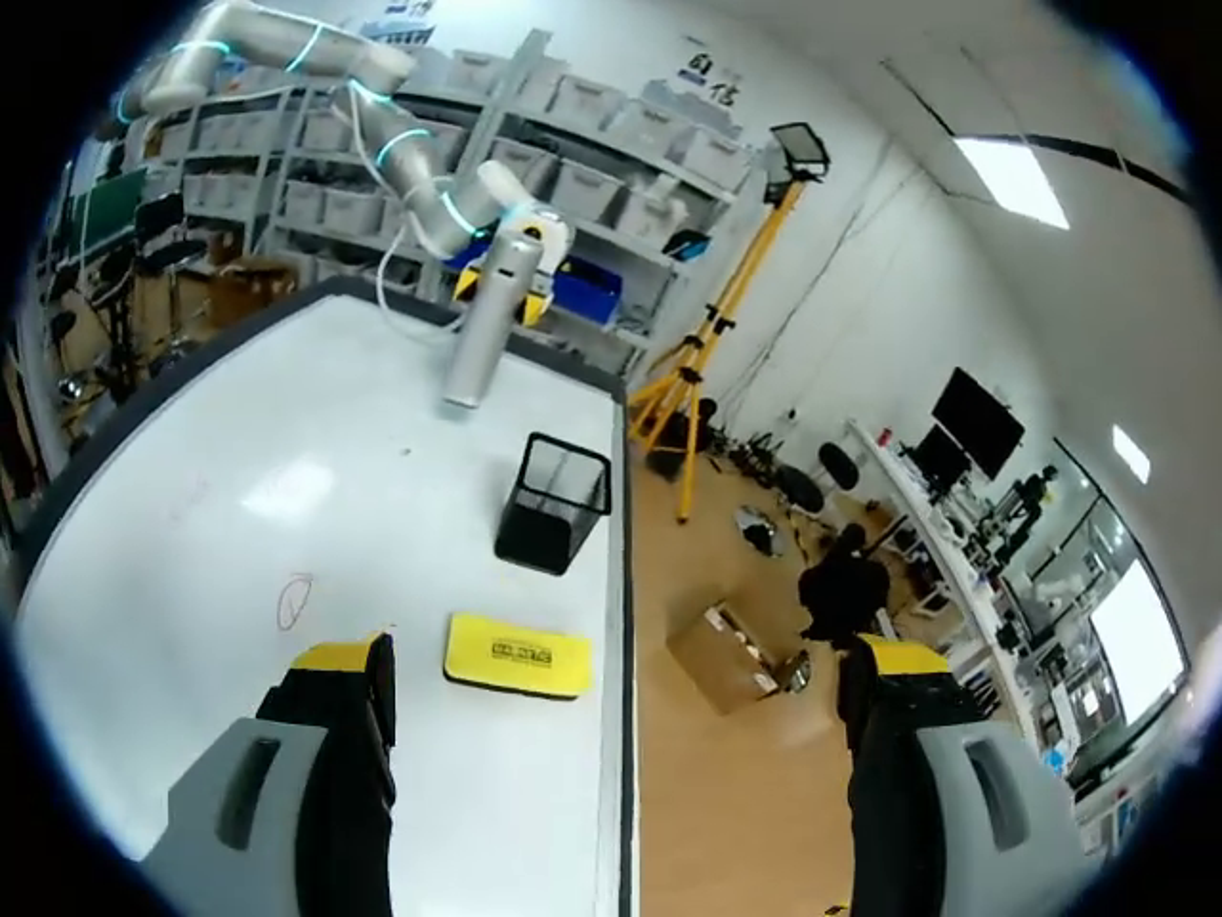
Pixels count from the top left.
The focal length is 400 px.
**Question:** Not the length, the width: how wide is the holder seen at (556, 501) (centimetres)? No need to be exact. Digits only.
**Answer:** 7

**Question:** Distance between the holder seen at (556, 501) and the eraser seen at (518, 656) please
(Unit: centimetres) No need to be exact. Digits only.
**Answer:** 12

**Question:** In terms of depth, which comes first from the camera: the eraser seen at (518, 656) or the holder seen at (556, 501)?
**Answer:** eraser

